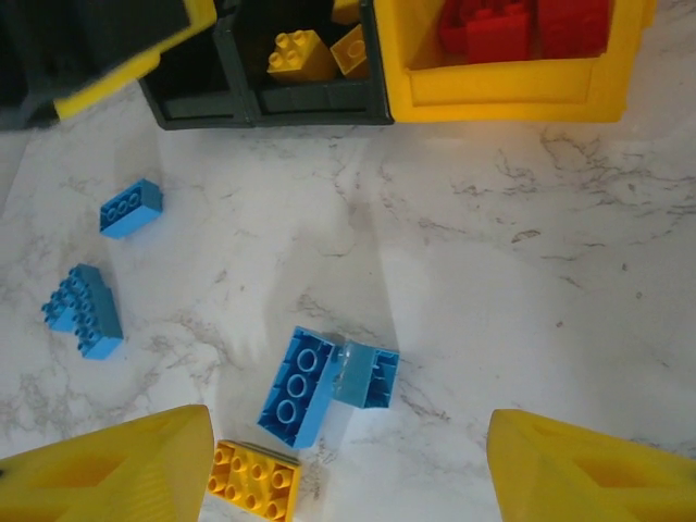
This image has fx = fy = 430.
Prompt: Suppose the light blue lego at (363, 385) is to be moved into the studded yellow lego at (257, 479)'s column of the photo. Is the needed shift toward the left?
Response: yes

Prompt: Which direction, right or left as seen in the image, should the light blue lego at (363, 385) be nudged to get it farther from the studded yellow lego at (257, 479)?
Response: right

